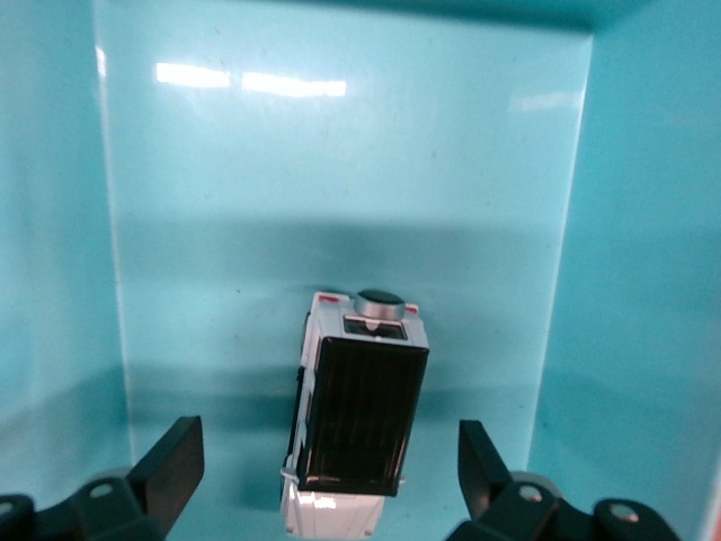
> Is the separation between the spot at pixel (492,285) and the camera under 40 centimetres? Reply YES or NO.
YES
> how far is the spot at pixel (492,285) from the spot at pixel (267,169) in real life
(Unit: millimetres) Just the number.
127
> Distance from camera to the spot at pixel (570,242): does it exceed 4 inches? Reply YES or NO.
YES
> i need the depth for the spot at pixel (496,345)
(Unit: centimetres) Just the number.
23.7
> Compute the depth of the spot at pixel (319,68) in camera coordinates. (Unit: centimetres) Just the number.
19.1
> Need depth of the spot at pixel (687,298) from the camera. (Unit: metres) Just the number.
0.158
